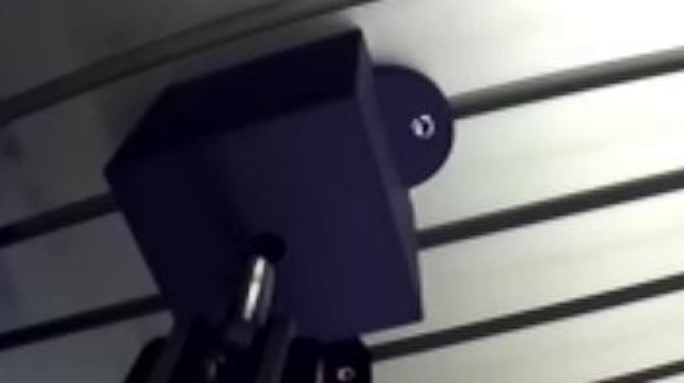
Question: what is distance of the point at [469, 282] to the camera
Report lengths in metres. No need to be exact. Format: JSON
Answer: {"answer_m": 0.30}

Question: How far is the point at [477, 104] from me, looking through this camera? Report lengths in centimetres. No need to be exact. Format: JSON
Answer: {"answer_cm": 27}

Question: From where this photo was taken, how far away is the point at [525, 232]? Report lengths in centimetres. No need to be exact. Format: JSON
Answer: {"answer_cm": 29}

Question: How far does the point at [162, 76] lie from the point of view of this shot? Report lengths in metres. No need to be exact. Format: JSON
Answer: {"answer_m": 0.26}

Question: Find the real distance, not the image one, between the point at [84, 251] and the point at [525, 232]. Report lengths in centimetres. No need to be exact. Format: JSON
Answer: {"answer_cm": 18}

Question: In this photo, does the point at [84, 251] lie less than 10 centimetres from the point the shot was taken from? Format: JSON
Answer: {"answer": false}

